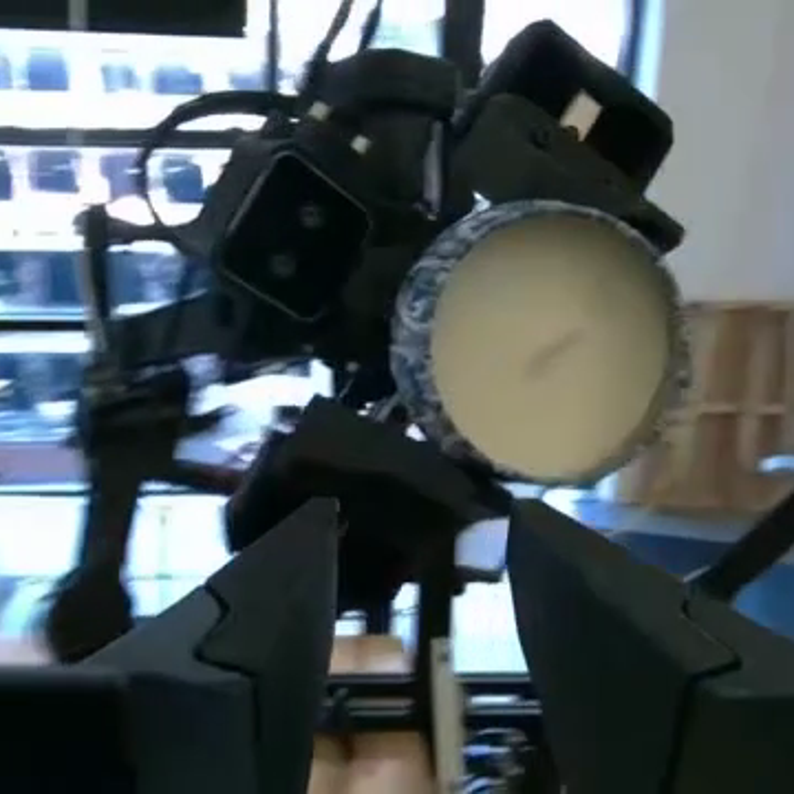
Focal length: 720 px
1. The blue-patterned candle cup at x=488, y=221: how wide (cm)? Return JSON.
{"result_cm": 6}
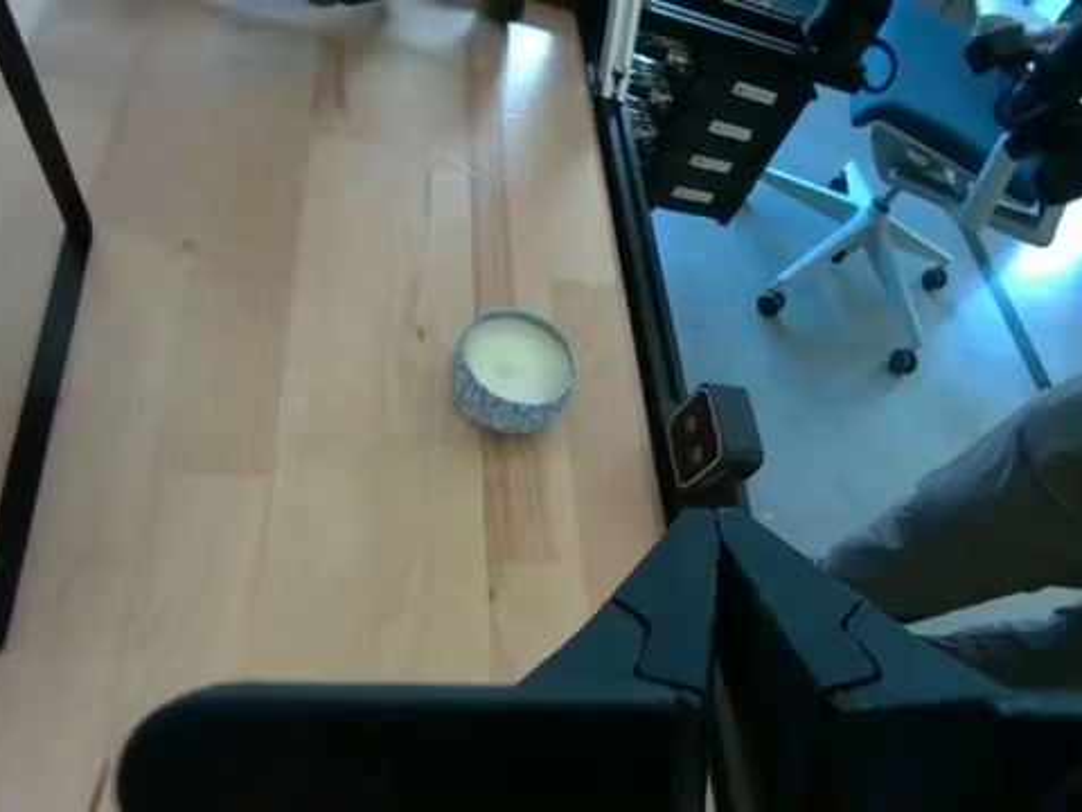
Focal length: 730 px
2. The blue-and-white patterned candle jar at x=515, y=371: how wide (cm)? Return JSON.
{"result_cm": 6}
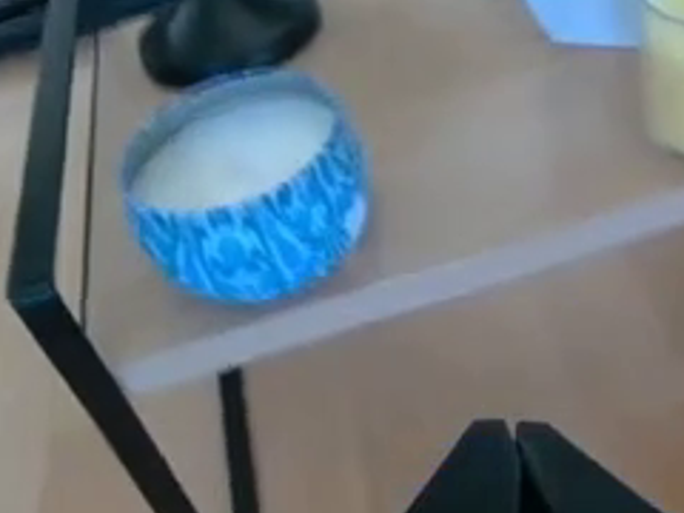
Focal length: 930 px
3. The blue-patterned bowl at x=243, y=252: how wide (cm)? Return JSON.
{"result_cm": 6}
